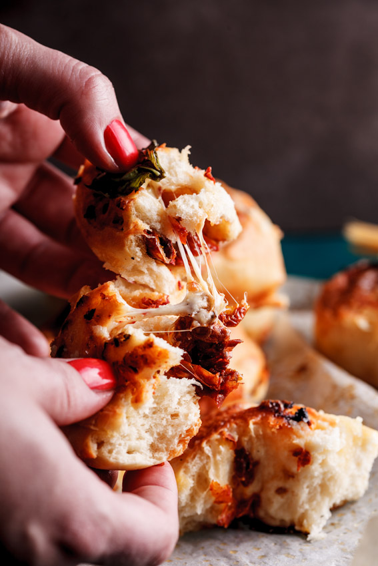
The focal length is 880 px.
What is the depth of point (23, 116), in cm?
33.1
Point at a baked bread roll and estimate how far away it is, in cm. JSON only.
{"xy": [153, 306], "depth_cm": 25.1}
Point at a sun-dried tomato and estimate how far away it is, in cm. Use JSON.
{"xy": [159, 247], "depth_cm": 25.4}
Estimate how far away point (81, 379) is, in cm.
22.4
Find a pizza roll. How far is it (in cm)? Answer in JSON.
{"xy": [146, 372], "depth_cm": 23.5}
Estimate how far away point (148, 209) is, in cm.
25.6
